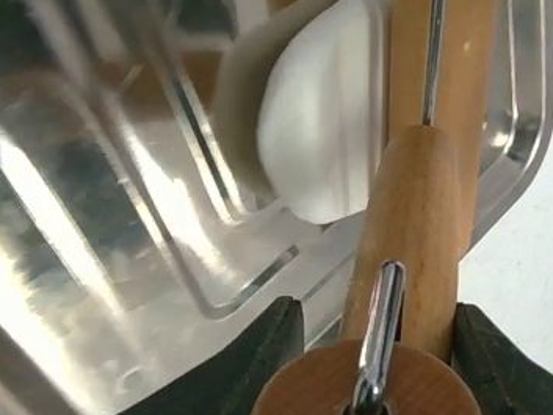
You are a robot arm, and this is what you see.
Work out how far the spot at pixel column 456, row 207 is from the camera's viewpoint. Report lengths in cm. Answer: 15.0 cm
Work out how far the spot at pixel column 323, row 18 is from the camera's viewpoint. Report lengths in cm. Answer: 18.3 cm
Less than 9 cm between the lens and the spot at pixel column 27, row 304? Answer: no
Let me know the depth of the spot at pixel column 530, row 157. Report lengths in cm. Answer: 31.2 cm
how far away is the spot at pixel column 484, row 318 from the camera in this shot
Report lengths in cm. Answer: 12.0 cm
Compare the spot at pixel column 143, row 351 with the spot at pixel column 419, row 21: which one is closer to the camera? Answer: the spot at pixel column 419, row 21
